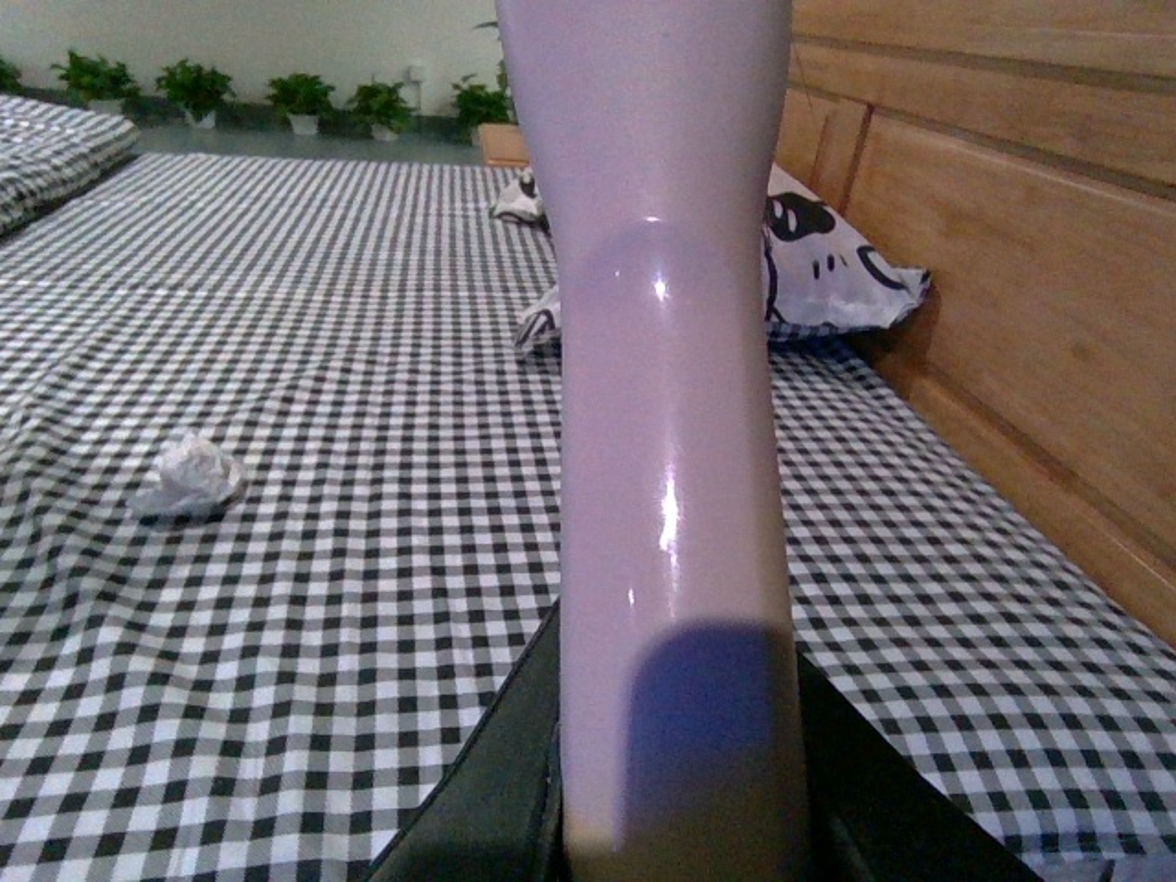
In an upside-down mirrored copy of this picture, flipped only top to bottom, which half holds the trash: left or right? left
Suppose a toy car drives from the trash straight to the photo's left side. Does it have to cross the middle of the photo? no
